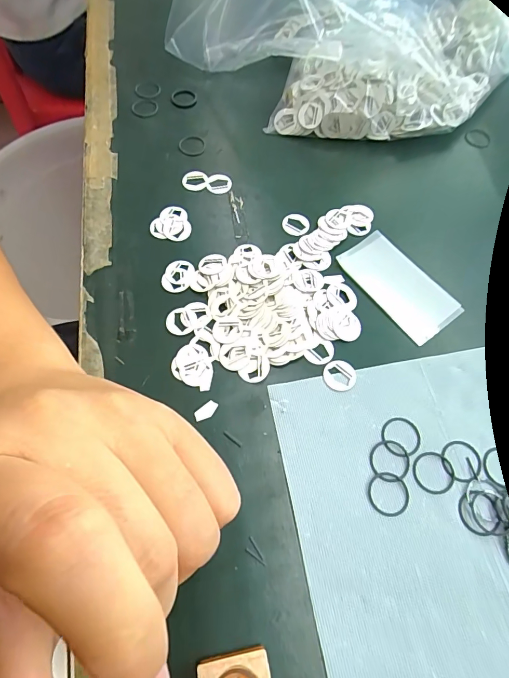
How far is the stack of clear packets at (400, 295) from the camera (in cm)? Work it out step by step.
Edges: (357, 244), (442, 329)
Real size: about 7.7 cm
Size in the image = sqrt((442 - 357)^2 + (329 - 244)^2) = 120 px
Focal length: about 400 px
Depth = focal length * real size / size in the image = 400 * 7.7 / 120 = 25.7 cm
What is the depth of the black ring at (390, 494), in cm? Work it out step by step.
Edges: (387, 471), (387, 517)
Real size: about 2.3 cm
Size in the image = 517 - 471 = 46 px
Depth = focal length * real size / size in the image = 400 * 2.3 / 46 = 20.0 cm
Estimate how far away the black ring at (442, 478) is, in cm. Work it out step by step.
Edges: (433, 451), (433, 495)
Real size: about 2.2 cm
Size in the image = 495 - 451 = 44 px
Depth = focal length * real size / size in the image = 400 * 2.2 / 44 = 20.0 cm
